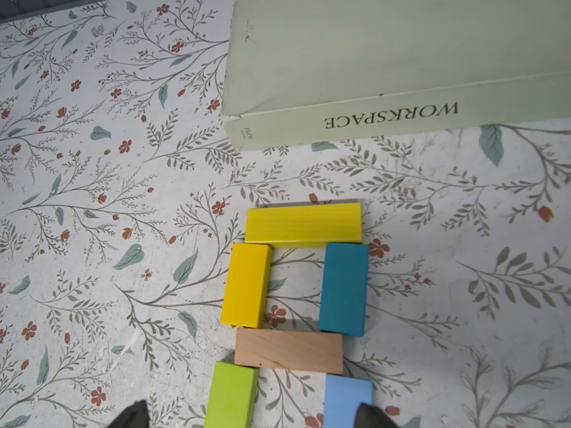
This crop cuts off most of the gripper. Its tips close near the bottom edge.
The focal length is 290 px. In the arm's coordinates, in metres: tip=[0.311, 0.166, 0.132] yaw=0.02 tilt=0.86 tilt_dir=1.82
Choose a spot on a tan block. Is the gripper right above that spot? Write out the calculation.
Tan block: at (266, 348)
Spot straight below the gripper: (301, 398)
Error right in the image ≈ -0.021 m
Error up in the image ≈ 0.030 m
Image right, in the arm's axes = (cos(yaw), sin(yaw)) = (cos(0.02), sin(0.02)) = (1.000, 0.020)
Image up, in the arm's axes = (-sin(yaw), cos(yaw)) = (-0.020, 1.000)
Move = error right × image right + error up × image up = -0.021 × (1.000, 0.020) + 0.030 × (-0.020, 1.000) = (-0.022, 0.030) m
New position = tip + move = (0.311, 0.166) + (-0.022, 0.030) = (0.289, 0.196) m
Length of the move = √((-0.022)² + 0.030²) = 0.037 m
Lined up (within 0.02 m)? 0.037 ≥ 0.02, so no
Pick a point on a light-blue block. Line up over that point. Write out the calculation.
Light-blue block: at (347, 393)
Spot straight below the gripper: (301, 398)
Error right in the image ≈ 0.032 m
Error up in the image ≈ 0.004 m
Image right, in the arm's axes = (cos(yaw), sin(yaw)) = (cos(0.02), sin(0.02)) = (1.000, 0.020)
Image up, in the arm's axes = (-sin(yaw), cos(yaw)) = (-0.020, 1.000)
Move = error right × image right + error up × image up = 0.032 × (1.000, 0.020) + 0.004 × (-0.020, 1.000) = (0.032, 0.005) m
New position = tip + move = (0.311, 0.166) + (0.032, 0.005) = (0.343, 0.171) m
Length of the move = √(0.032² + 0.005²) = 0.032 m
Lined up before the move (within 0.02 m)? 0.032 ≥ 0.02, so no
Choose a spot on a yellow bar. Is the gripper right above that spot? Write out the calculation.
Yellow bar: at (304, 226)
Spot straight below the gripper: (301, 398)
Error right in the image ≈ 0.010 m
Error up in the image ≈ 0.115 m
Image right, in the arm's axes = (cos(yaw), sin(yaw)) = (cos(0.02), sin(0.02)) = (1.000, 0.020)
Image up, in the arm's axes = (-sin(yaw), cos(yaw)) = (-0.020, 1.000)
Move = error right × image right + error up × image up = 0.010 × (1.000, 0.020) + 0.115 × (-0.020, 1.000) = (0.008, 0.115) m
New position = tip + move = (0.311, 0.166) + (0.008, 0.115) = (0.319, 0.281) m
Length of the move = √(0.008² + 0.115²) = 0.115 m
Lined up (within 0.02 m)? 0.115 ≥ 0.02, so no
